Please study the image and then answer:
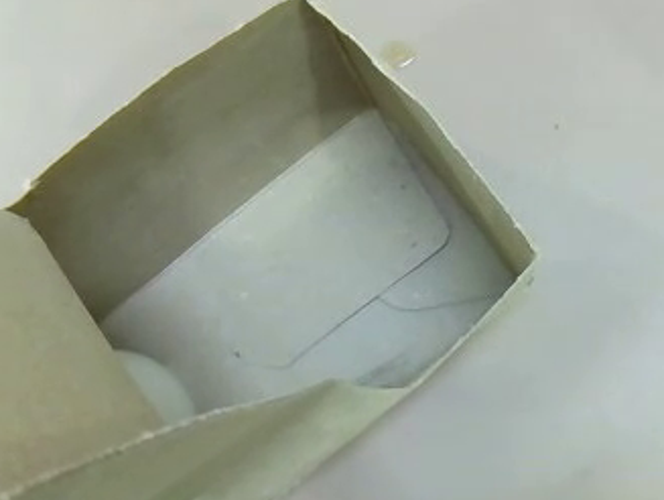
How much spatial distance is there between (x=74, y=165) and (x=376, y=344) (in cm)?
11.4

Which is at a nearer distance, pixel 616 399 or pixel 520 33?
pixel 616 399

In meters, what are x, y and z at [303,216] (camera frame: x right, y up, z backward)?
(-0.010, 0.012, -0.255)

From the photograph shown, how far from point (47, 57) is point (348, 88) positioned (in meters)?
0.147

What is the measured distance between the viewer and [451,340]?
236 mm

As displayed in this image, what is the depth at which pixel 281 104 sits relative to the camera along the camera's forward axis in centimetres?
21.7

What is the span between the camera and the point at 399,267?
244 millimetres

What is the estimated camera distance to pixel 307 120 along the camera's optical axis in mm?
236

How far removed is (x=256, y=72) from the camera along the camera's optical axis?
195 mm

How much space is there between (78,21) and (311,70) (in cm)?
14.3

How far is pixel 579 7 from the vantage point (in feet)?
0.804

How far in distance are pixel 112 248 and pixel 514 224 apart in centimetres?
12.3

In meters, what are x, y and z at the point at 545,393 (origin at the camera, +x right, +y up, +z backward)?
(0.068, -0.045, -0.225)

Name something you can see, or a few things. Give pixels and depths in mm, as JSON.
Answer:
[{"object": "carrier", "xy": [167, 143], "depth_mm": 199}]

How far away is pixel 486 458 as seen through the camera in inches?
8.90

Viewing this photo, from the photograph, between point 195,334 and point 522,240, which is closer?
point 522,240

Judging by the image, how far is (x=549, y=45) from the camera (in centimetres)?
24.5
